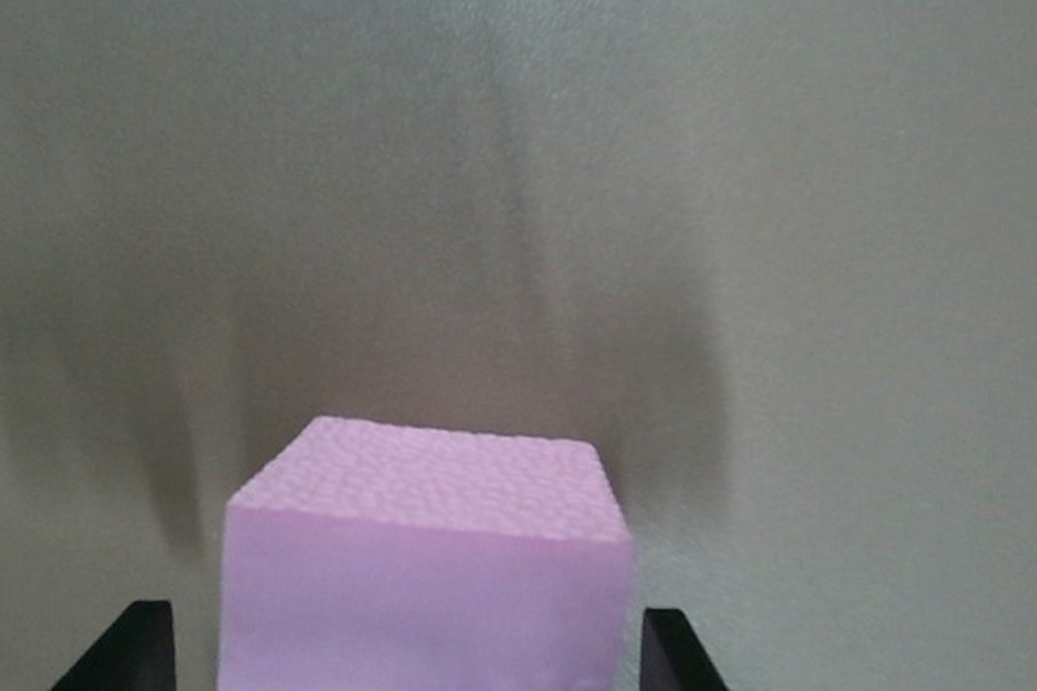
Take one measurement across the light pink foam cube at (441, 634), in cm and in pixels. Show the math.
Real size ≈ 5.8 cm
Opposite edges: (221, 620), (620, 646)
Apparent size = √((620 - 221)² + (646 - 620)²) = 400 px
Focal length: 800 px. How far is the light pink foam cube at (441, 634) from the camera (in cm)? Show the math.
Depth = focal length × real size / apparent size = 800 × 5.8 / 400 = 11.6 cm
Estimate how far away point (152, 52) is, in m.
0.164
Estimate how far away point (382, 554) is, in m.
0.114
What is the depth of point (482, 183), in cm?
16.3
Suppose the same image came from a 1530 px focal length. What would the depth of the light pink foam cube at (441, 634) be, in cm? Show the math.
Depth = focal length × real size / apparent size = 1530 × 5.8 / 400 = 22.2 cm
